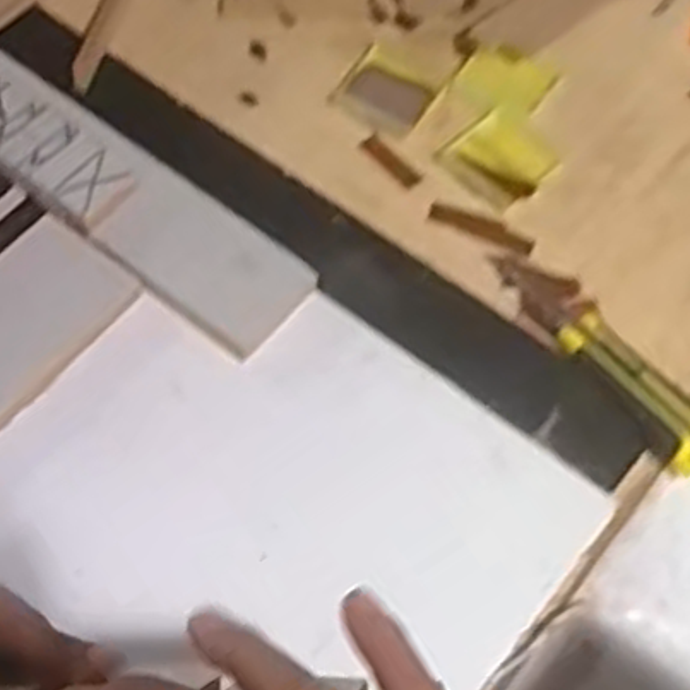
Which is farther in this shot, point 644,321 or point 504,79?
point 504,79

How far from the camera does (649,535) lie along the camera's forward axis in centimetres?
66.8

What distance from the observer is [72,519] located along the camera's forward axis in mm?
607

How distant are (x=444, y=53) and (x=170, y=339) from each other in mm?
318

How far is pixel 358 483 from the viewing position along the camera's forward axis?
0.643m

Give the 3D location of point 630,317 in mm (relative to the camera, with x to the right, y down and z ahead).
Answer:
(184, -15, 753)

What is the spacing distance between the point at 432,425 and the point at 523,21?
34.5 cm

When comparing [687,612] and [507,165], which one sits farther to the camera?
[507,165]

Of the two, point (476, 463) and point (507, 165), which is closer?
point (476, 463)

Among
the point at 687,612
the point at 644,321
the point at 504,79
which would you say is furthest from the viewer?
the point at 504,79

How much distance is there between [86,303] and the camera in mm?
664

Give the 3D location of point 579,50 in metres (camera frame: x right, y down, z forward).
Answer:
(0.165, -0.211, 0.852)

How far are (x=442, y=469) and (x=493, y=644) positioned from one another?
107mm

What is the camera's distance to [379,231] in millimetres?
772

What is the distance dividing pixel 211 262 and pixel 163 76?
19.1cm

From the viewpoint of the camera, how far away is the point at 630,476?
26.96 inches

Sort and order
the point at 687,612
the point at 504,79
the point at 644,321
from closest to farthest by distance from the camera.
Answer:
the point at 687,612
the point at 644,321
the point at 504,79

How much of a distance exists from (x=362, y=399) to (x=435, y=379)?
0.050 metres

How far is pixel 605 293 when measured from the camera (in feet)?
2.494

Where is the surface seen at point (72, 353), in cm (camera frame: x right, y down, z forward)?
(-16.7, 0.5, 65.1)

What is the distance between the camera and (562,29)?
33.70 inches

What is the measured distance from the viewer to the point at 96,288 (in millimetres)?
670

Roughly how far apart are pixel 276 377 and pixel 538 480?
0.167m
